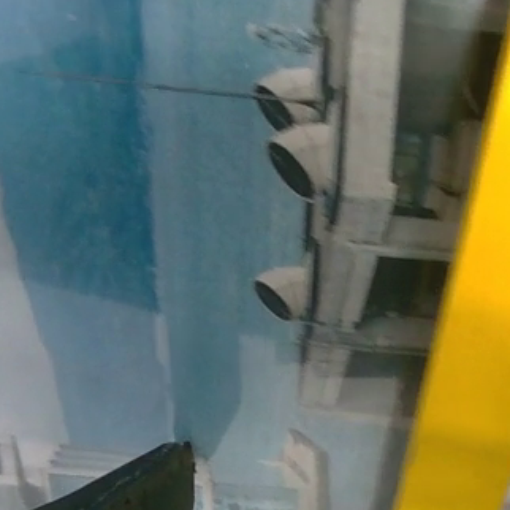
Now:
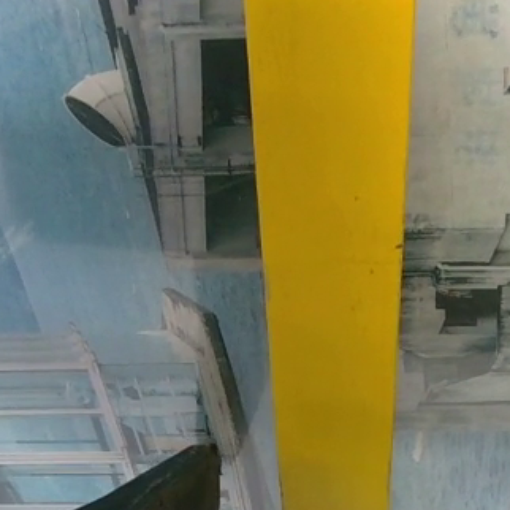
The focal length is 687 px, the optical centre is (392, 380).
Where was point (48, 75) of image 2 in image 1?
[245, 263]
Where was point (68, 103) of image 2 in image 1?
[255, 285]
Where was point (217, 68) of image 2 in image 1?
[384, 277]
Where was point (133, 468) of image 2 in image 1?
out of view
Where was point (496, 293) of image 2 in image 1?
out of view
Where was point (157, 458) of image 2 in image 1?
out of view
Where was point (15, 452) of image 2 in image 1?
out of view
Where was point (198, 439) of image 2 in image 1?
out of view
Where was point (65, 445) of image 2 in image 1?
out of view
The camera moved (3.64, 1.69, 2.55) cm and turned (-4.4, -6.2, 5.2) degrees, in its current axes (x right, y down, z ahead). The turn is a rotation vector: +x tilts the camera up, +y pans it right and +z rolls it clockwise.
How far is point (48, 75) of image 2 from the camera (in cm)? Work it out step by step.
Same point in image 1: (245, 263)
Lens distortion: small
With the camera's turn undone = (245, 263) rotated by (4.4, 6.2, -5.2) degrees = (307, 221)
Shift in x = 307 − 48 = 259 px
Pixels from centre = 307 − 392 = -85 px
Depth = (focal length × move right − pixels from centre × move ahead) ÷ shift = (687 × 3.64 − (-85) × 2.55) ÷ 259 = (2500.68 − (-216.75)) ÷ 259 = 2717.43 ÷ 259 = 10.5 cm
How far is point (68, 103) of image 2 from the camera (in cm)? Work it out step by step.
Same point in image 1: (255, 285)
Lens distortion: small
With the camera's turn undone = (255, 285) rotated by (4.4, 6.2, -5.2) degrees = (319, 242)
Shift in x = 319 − 68 = 251 px
Pixels from centre = 319 − 392 = -73 px
Depth = (focal length × move right − pixels from centre × move ahead) ÷ shift = (687 × 3.64 − (-73) × 2.55) ÷ 251 = (2500.68 − (-186.15)) ÷ 251 = 2686.83 ÷ 251 = 10.7 cm
